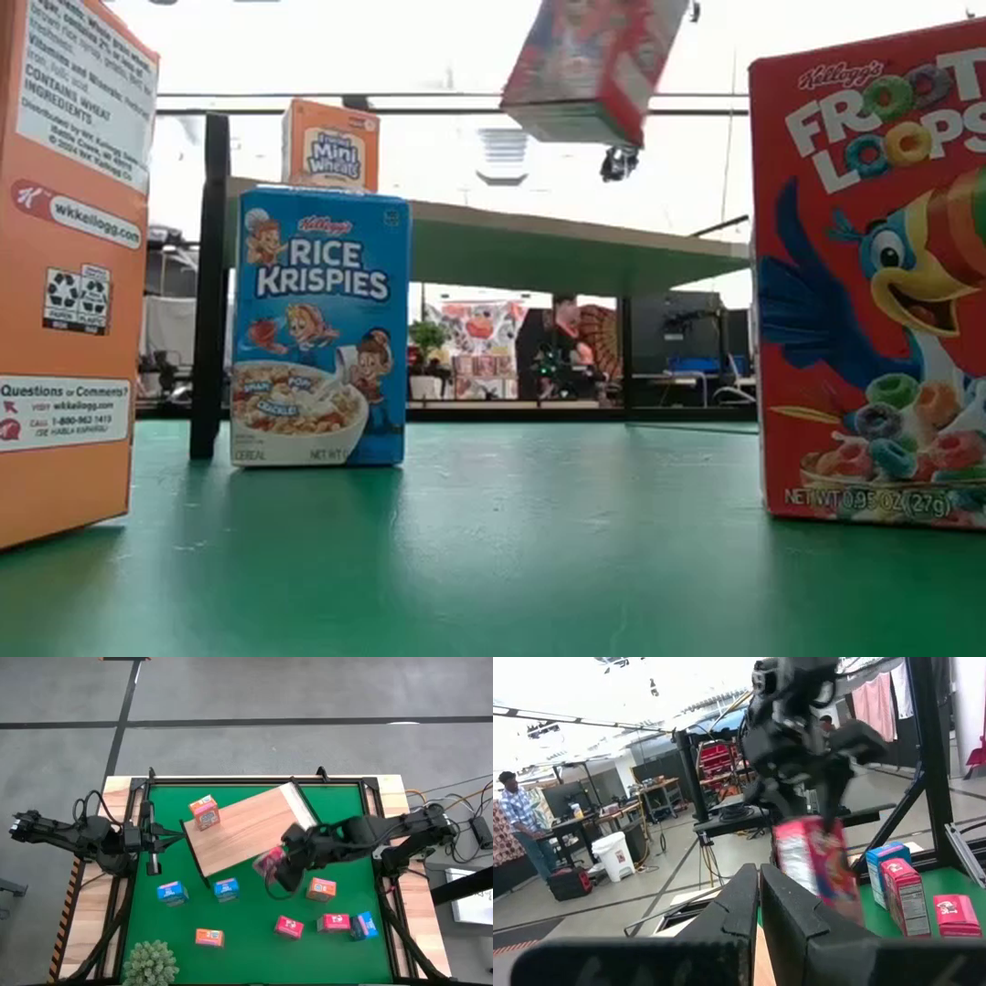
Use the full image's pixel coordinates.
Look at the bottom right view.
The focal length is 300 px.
**Question:** Tell me whether the red box at (x=817, y=863) is left or right of the end effector. Format: JSON
**Answer:** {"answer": "right"}

**Question:** How much more must the gripper move forward for its fingers to be level with the red box at (x=817, y=863)? (Unit: inches) Format: JSON
**Answer:** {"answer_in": 6.9}

